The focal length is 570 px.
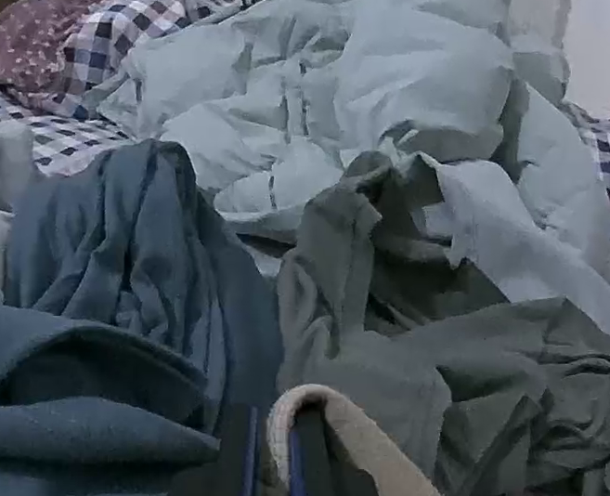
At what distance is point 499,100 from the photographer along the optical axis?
571mm

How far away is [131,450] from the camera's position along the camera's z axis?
0.170 m

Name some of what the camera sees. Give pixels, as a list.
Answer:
- blue garment [91, 318]
- beige garment [394, 474]

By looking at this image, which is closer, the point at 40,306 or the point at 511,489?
the point at 40,306

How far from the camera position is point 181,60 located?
0.732 m

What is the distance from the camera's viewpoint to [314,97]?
26.74 inches

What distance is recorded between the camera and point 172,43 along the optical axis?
2.501 feet

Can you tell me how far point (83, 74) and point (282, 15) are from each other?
1.028ft

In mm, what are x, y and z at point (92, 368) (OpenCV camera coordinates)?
(-76, 43, 192)

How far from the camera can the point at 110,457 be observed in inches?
6.60

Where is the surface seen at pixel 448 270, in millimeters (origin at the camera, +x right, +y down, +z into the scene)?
(117, 18, 455)

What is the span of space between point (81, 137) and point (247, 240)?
318mm

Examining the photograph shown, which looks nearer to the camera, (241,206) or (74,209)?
(74,209)

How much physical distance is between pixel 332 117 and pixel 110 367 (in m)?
0.508

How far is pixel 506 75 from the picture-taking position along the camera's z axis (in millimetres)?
574

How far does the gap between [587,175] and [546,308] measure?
202 millimetres

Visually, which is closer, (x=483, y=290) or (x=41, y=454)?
(x=41, y=454)

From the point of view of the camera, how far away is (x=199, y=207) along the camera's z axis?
15.66 inches
